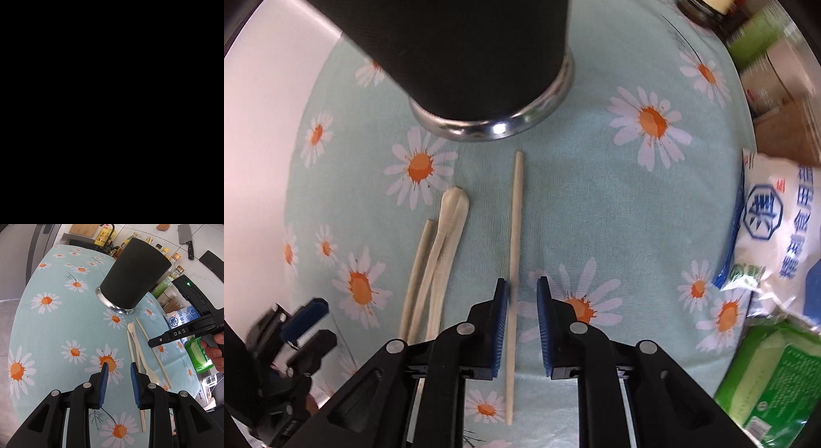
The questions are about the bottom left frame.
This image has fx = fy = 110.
Estimate depth: the black utensil holder seen at (133, 275). In cm, please.
The camera is 17.7 cm from the black utensil holder seen at (133, 275).
So how far away from us is the daisy tablecloth seen at (50, 327) in this picture, in cm?
It's roughly 14.4 cm from the lens.
How much farther off is pixel (184, 359) than pixel (44, 401), in cm?
Pixel (184, 359) is 22.4 cm farther back.
